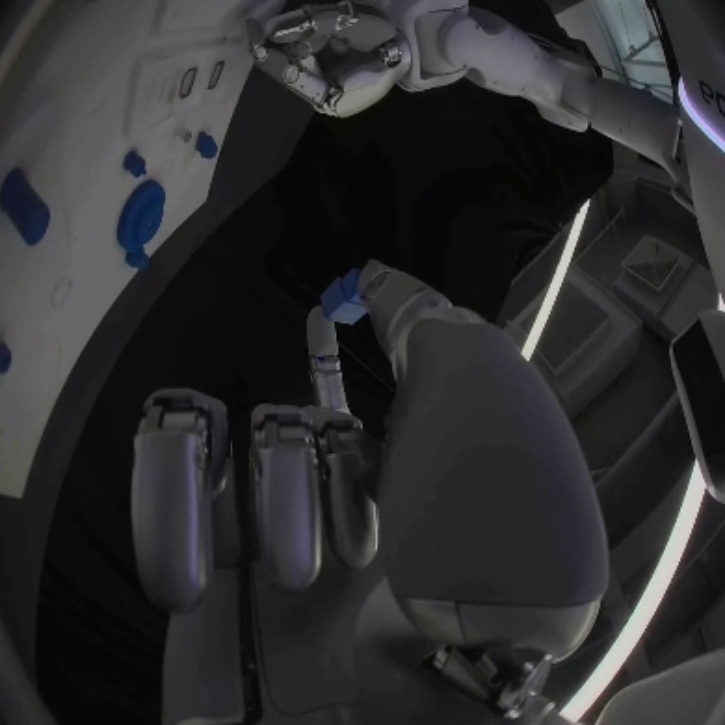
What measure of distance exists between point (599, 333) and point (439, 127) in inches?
88.93

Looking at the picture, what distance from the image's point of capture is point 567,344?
1921 mm

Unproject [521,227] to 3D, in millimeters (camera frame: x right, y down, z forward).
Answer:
(786, -554, 1038)

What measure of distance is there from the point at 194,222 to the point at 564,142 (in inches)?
61.89

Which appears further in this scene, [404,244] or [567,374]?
[567,374]

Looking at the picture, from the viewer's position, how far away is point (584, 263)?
199.8 cm

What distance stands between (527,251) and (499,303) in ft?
0.94

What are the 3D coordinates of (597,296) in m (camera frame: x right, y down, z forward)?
(2.329, -0.570, 1.796)

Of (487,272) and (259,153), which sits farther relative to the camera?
(487,272)

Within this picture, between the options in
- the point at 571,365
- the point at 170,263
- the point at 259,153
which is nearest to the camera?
the point at 170,263

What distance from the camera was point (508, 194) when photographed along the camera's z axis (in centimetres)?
93.5

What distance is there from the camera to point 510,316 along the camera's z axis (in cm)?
228.9

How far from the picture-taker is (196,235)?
38.1 cm

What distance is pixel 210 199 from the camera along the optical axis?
13.88 inches

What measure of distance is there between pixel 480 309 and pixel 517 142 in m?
0.67

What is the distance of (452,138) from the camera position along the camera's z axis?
30.52 inches

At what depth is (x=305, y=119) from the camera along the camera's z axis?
1.720 ft
